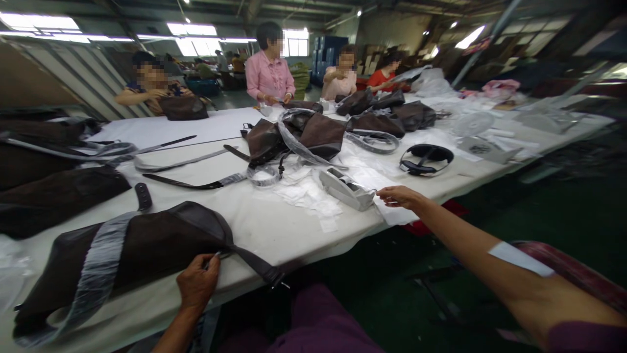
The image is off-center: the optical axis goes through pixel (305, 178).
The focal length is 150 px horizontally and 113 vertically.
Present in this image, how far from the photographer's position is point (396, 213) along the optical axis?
1.647ft

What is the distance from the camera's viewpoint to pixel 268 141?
0.65 meters

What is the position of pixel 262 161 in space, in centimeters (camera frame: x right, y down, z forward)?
(-19.3, -10.3, 69.0)

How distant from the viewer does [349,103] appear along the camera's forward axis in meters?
1.27

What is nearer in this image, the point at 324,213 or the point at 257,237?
the point at 257,237

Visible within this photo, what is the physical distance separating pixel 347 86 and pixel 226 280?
7.566ft

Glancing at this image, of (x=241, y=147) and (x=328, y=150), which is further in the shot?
(x=241, y=147)

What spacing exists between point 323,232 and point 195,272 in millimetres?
317

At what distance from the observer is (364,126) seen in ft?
3.05

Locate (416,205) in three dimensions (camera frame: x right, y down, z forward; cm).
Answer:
(25.9, 8.3, 35.5)

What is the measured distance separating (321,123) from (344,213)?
0.54m

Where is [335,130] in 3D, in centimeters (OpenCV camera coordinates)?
(14.0, -29.0, 70.2)

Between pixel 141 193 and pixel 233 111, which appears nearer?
pixel 141 193

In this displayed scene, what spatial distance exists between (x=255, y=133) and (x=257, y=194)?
407mm

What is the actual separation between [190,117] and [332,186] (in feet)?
4.43

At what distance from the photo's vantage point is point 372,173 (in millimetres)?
672

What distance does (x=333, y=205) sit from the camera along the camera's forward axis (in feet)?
1.72

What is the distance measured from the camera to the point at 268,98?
1.40m

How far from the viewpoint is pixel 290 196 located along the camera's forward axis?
0.56 meters

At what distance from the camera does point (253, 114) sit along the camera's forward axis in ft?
4.54

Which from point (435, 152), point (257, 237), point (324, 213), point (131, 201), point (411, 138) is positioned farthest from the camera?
point (411, 138)

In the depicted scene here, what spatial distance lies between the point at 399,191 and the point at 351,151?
0.48 m

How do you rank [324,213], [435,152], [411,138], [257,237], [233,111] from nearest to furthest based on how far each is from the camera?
[257,237] < [324,213] < [435,152] < [411,138] < [233,111]
